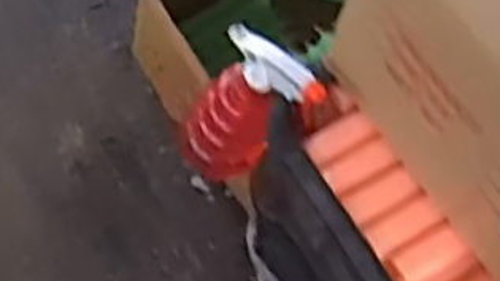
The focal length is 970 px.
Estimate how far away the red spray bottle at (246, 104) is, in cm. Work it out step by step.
Endpoints: (284, 49), (209, 182)
Real size ≈ 13.8 cm
Apparent size = √((284 - 209)² + (182 - 49)²) = 153 px
Distance from the camera = focal length · real size / apparent size = 970 · 13.8 / 153 = 87.5 cm
